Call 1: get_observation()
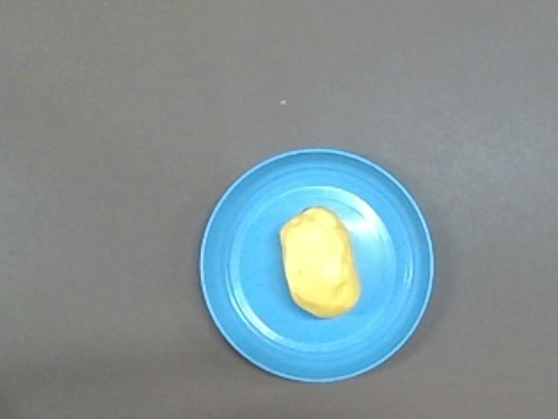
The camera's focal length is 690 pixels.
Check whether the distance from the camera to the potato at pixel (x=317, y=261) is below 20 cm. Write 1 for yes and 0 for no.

0

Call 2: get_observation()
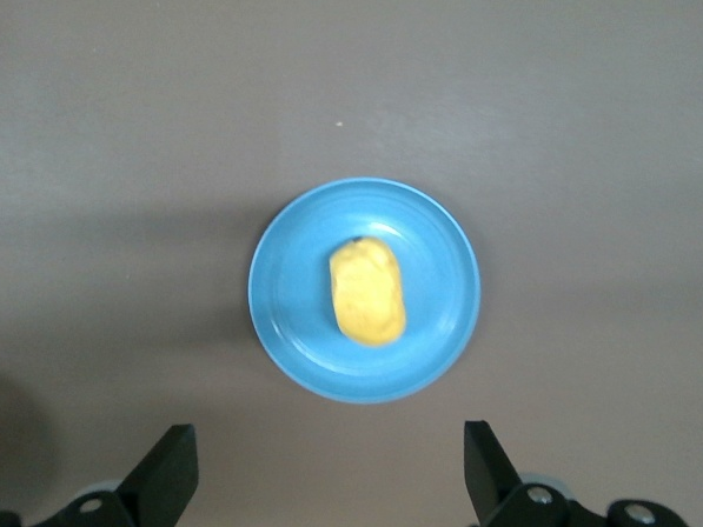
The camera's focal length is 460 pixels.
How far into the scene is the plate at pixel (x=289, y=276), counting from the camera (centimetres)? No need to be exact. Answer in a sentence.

The plate at pixel (x=289, y=276) sits about 40 cm away.

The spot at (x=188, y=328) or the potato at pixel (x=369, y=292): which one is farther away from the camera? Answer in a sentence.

The spot at (x=188, y=328) is the more distant one.

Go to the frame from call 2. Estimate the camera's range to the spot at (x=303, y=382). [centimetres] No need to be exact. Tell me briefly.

Maybe 41 cm.

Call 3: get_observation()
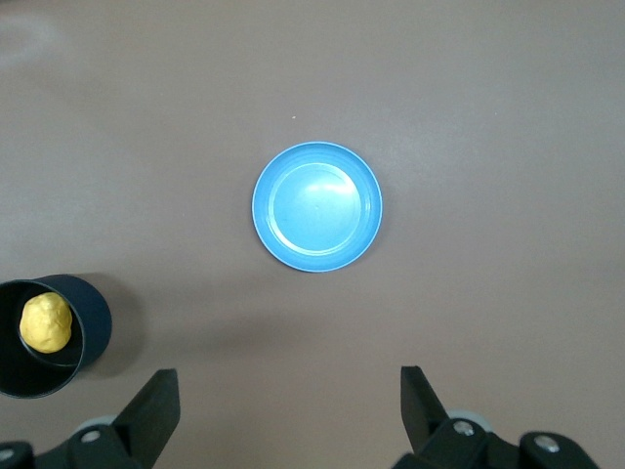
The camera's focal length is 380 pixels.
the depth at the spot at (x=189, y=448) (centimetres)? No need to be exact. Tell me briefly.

Roughly 62 cm from the viewpoint.

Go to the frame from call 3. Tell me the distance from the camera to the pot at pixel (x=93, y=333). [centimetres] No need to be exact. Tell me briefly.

Estimated at 55 cm.

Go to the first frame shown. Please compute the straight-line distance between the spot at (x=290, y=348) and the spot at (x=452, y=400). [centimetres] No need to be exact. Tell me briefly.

15 cm or so.

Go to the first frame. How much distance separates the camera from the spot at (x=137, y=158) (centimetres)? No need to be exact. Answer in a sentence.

It's 62 cm away.

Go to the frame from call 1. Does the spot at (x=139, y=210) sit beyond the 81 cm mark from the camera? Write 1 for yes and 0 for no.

0

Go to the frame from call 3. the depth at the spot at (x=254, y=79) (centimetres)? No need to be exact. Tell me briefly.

Roughly 58 cm.

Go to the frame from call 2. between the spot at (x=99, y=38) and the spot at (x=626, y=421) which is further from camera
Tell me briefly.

Probably the spot at (x=626, y=421).

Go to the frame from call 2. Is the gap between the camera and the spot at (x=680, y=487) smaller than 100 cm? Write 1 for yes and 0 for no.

1

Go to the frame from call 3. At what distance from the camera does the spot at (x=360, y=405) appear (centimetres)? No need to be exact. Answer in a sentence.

It's 62 cm away.

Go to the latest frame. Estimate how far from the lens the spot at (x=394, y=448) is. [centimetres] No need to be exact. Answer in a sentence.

It's roughly 62 cm from the lens.

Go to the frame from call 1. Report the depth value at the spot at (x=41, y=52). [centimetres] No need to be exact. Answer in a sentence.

It's about 63 cm away.

